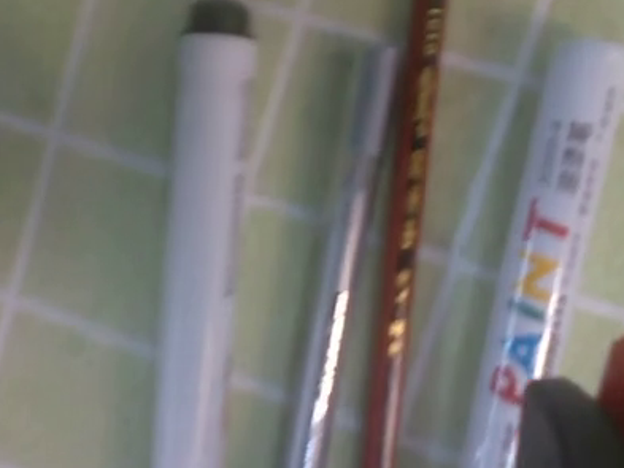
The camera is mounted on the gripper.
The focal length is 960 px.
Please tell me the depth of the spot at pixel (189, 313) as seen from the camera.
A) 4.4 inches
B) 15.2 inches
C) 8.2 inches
C) 8.2 inches

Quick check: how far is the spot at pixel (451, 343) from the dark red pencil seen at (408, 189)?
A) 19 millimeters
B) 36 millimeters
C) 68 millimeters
B) 36 millimeters

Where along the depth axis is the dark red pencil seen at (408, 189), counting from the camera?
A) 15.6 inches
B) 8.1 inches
B) 8.1 inches

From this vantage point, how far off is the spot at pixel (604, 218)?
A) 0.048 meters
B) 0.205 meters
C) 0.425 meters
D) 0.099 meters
B) 0.205 meters

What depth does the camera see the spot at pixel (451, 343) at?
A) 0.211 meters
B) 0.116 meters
A) 0.211 meters

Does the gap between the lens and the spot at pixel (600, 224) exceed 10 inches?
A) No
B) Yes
A) No

